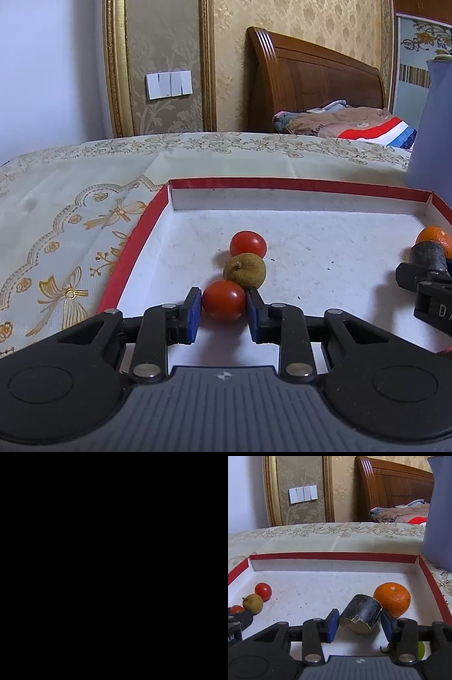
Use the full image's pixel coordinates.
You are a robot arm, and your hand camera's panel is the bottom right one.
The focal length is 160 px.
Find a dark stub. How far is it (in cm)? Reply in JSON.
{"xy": [361, 616], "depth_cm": 12.9}
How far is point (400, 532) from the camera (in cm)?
45.0
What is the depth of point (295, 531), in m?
0.48
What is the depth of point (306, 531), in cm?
47.0
